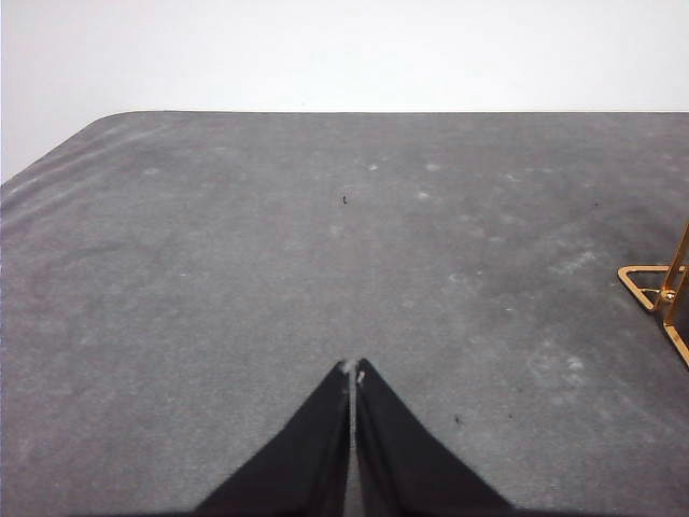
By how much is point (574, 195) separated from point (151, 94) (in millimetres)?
567

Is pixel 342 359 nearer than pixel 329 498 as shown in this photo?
No

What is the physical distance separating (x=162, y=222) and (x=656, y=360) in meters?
0.39

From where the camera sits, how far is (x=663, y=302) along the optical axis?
31.7cm

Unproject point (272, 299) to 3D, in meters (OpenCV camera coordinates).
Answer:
(-0.055, 0.029, 0.340)

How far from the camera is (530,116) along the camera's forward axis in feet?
2.21

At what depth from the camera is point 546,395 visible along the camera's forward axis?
268 mm

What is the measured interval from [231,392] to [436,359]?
119 mm

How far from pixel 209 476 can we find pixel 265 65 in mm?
569

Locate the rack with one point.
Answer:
[657, 289]

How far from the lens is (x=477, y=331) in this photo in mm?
311

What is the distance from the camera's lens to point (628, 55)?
64.5cm

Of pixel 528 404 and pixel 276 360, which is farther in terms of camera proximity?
pixel 276 360

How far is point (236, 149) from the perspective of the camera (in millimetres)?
580

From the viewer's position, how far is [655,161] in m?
0.54

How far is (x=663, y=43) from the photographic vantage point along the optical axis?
0.64m

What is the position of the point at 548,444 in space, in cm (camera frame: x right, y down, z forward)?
(9.6, 9.1, 24.2)

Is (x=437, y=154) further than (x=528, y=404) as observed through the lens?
Yes
